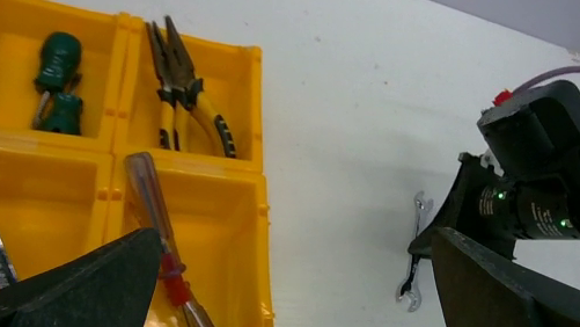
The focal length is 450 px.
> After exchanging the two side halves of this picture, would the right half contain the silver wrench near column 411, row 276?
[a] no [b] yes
[a] no
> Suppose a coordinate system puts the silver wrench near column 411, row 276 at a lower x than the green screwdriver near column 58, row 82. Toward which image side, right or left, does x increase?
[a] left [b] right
[a] left
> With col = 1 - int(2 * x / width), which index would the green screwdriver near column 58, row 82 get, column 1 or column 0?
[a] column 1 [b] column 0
[a] column 1
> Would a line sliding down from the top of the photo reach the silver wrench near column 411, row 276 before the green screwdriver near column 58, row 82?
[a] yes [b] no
[b] no
